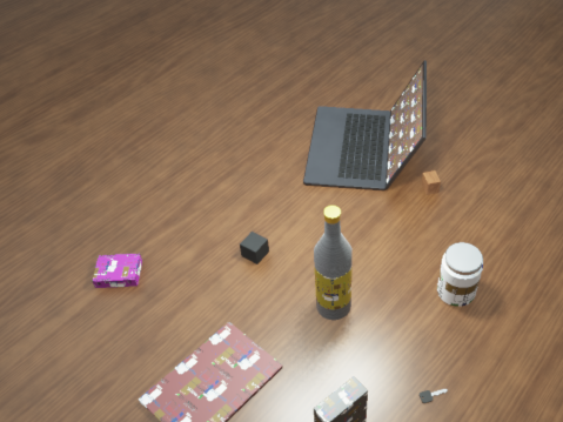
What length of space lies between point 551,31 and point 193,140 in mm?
1262

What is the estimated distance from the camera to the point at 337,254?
1.210m

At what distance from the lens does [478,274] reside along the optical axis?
127.9cm

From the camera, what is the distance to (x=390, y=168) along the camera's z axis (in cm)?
160.7

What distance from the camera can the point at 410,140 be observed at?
60.41 inches

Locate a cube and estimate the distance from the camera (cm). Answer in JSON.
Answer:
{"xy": [254, 247], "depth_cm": 145.1}

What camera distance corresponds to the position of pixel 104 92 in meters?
1.959

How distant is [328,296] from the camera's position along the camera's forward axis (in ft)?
4.251

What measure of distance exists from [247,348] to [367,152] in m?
0.652

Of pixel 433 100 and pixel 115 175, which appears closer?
pixel 115 175

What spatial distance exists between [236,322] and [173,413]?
0.748 feet

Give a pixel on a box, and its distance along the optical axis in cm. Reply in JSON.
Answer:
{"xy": [340, 419], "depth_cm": 105.3}

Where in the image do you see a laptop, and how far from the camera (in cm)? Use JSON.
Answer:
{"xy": [368, 141], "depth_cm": 172.1}

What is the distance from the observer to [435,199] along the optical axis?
157.6 centimetres

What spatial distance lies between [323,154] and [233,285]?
462 millimetres

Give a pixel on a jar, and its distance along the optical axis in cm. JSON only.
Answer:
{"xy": [460, 274], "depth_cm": 127.1}

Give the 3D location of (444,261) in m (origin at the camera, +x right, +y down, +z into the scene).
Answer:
(0.342, 0.106, 1.299)

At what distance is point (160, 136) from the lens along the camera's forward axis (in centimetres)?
180.5

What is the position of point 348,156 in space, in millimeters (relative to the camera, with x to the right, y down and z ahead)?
(179, -144, 1684)
